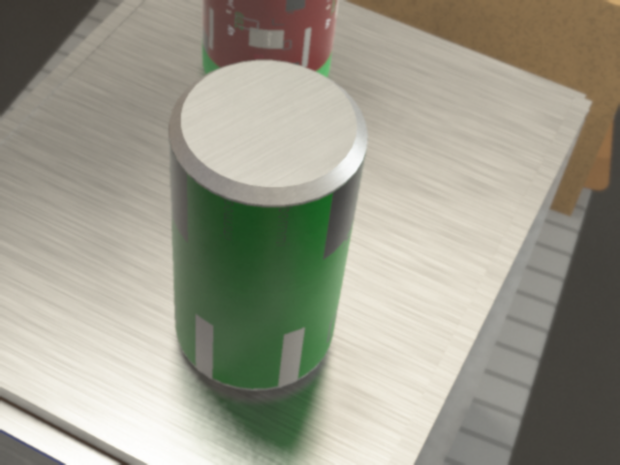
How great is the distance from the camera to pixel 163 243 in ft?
1.53

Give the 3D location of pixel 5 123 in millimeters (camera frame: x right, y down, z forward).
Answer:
(-145, -52, 503)

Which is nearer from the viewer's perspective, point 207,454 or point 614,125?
point 207,454

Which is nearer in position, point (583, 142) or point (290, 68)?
point (290, 68)

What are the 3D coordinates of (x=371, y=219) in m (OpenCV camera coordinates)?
(0.028, -0.006, 0.485)

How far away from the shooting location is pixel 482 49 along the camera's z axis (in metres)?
0.82

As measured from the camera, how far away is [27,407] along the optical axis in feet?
1.37

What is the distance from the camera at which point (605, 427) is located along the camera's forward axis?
1869mm

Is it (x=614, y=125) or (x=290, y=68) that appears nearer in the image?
(x=290, y=68)

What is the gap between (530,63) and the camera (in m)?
0.81

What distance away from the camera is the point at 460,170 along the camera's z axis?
1.668 ft

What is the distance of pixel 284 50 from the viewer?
0.50m

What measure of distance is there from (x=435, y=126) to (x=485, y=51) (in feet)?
1.04

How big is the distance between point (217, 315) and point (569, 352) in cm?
167.1

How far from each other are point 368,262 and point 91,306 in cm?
12.2

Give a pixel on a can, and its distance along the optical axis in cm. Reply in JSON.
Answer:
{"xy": [262, 219], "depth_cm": 33.6}

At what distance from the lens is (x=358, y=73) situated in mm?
546

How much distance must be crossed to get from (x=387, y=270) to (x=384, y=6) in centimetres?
41.1
